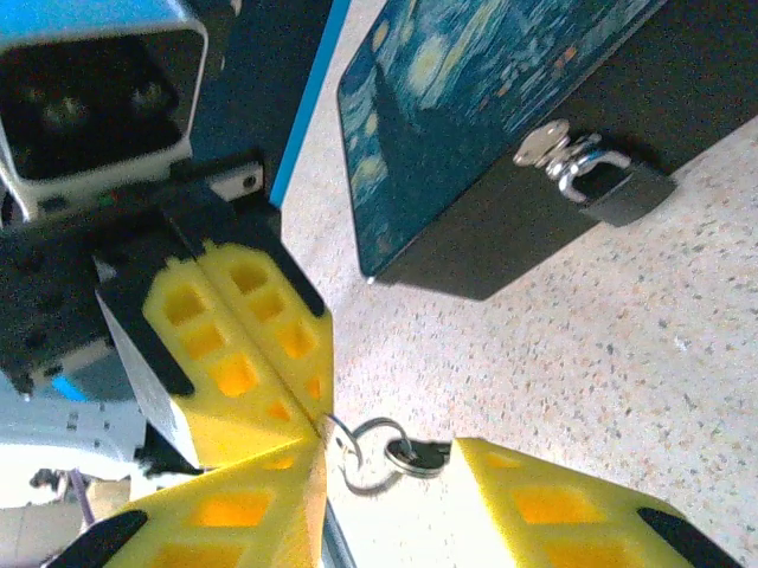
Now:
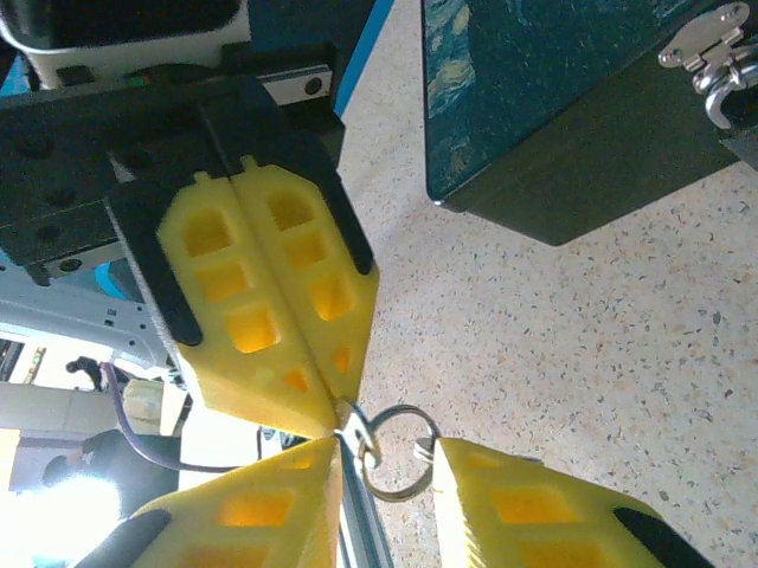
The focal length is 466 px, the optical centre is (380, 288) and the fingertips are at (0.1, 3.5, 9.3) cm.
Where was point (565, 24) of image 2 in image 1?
[447, 132]
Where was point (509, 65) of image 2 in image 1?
[412, 163]
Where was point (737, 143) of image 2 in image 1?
[593, 210]
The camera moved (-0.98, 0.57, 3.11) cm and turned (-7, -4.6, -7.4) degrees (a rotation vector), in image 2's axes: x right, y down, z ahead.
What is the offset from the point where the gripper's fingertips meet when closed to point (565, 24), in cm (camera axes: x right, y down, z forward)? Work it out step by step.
Same point in image 1: (447, 132)
Lens distortion: small
Without the rotation = (447, 132) rotated by (7, 4.6, 7.4) degrees = (515, 76)
Shift in y = 76 - 24 = 52 px
Pixels from centre = 76 - 288 = -212 px
Depth = (focal length * move down - pixels from centre * move ahead) / shift = (466 * 0.57 - (-212) * 3.11) / 52 = (265.62 - (-659.32)) / 52 = 924.94 / 52 = 17.8 cm
Right of the camera: about 7.2 cm
Down from the camera: about -10.3 cm
From the fingertips = (right, down, depth) - fingertips = (7.2, -10.3, 17.8) - (0.1, 3.5, 9.3) = (7.1, -13.8, 8.5) cm
Between the fingers? no
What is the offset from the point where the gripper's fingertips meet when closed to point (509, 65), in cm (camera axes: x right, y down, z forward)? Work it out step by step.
Same point in image 1: (412, 163)
Lens distortion: small
Without the rotation = (412, 163) rotated by (7, 4.6, 7.4) degrees = (472, 106)
Shift in y = 106 - 65 = 41 px
Pixels from centre = 106 - 288 = -182 px
Depth = (focal length * move down - pixels from centre * move ahead) / shift = (466 * 0.57 - (-182) * 3.11) / 41 = (265.62 - (-566.02)) / 41 = 831.64 / 41 = 20.3 cm
Right of the camera = (x - centre x) * depth / focal length = (509 - 380) * 20.3 / 466 = 5.6 cm
Down from the camera = (y - centre y) * depth / focal length = (65 - 288) * 20.3 / 466 = -9.7 cm
From the fingertips = (right, down, depth) - fingertips = (5.6, -9.7, 20.3) - (0.1, 3.5, 9.3) = (5.5, -13.2, 11.0) cm
Between the fingers? no
